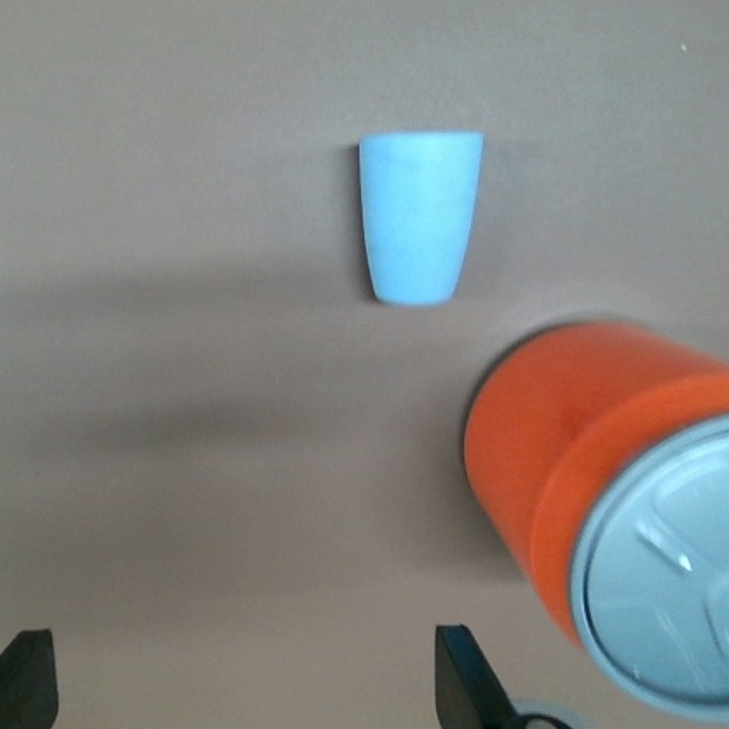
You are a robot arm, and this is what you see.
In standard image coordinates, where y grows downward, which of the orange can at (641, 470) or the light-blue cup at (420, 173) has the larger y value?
the orange can
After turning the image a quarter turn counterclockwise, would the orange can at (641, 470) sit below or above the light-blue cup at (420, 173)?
above
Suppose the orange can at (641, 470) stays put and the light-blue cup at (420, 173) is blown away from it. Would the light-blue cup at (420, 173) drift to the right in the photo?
no
